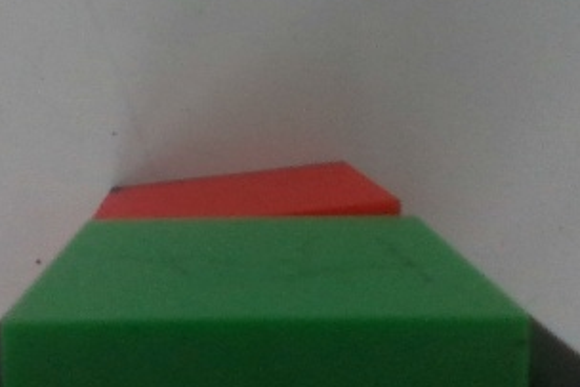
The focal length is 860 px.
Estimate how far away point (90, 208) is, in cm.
18.3
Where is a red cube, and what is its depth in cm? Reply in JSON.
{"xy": [248, 193], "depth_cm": 17.0}
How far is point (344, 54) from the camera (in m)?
0.186
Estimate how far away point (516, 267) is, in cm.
18.9
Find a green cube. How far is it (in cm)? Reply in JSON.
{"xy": [264, 342], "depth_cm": 9.9}
